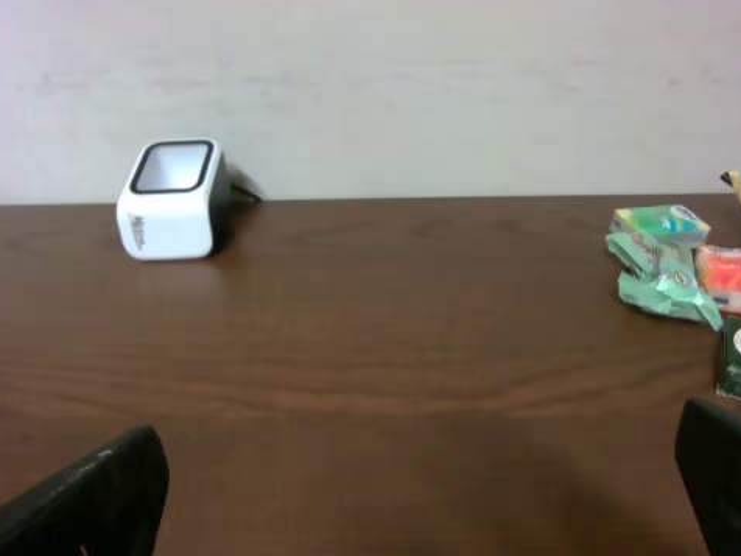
- finger-to-packet at [663, 290] gap: 13.6 in
